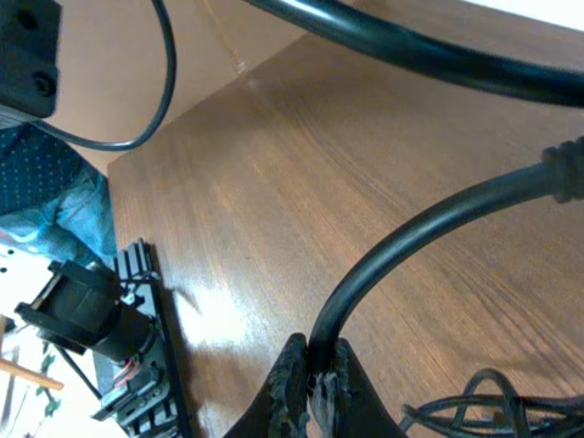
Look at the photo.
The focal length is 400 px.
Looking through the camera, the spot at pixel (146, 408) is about 18 inches away.
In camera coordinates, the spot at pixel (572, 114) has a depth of 19 inches.
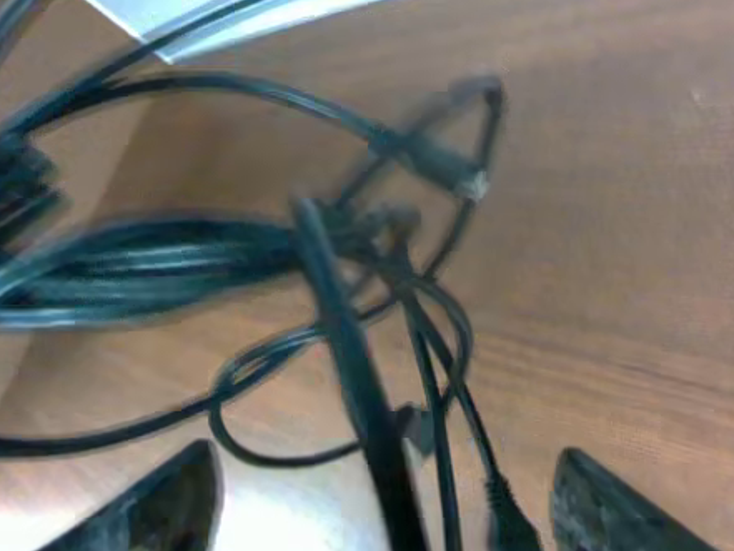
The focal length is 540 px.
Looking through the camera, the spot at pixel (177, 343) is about 25 inches away.
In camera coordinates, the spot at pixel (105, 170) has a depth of 38 inches.
